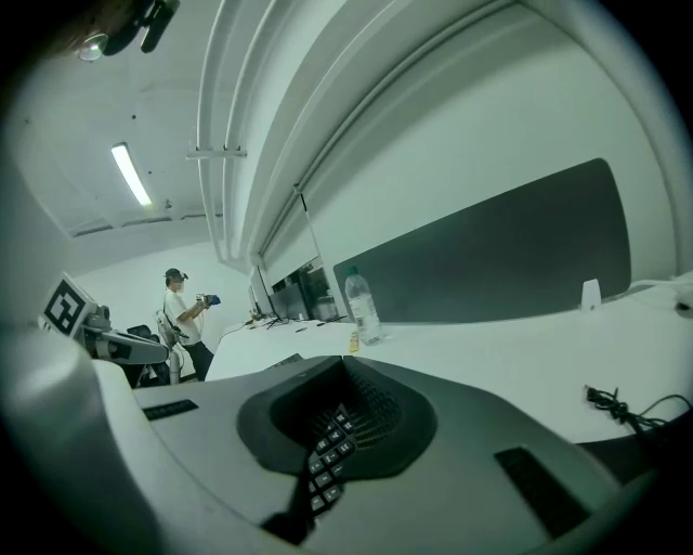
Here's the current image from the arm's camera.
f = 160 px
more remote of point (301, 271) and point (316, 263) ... point (301, 271)
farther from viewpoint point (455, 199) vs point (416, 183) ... point (416, 183)
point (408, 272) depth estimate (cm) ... 41.1
